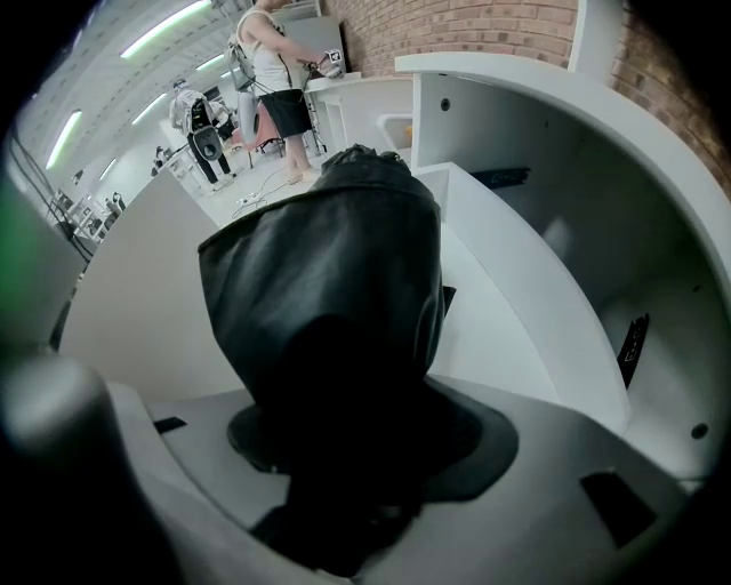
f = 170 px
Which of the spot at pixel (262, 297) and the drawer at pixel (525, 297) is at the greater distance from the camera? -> The drawer at pixel (525, 297).
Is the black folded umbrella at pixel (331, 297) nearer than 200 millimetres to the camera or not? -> Yes.
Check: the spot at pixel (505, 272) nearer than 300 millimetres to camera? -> Yes.
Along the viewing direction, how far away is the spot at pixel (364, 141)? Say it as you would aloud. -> Five hundred ninety-two millimetres.
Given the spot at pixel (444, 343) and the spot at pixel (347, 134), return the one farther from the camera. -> The spot at pixel (347, 134).
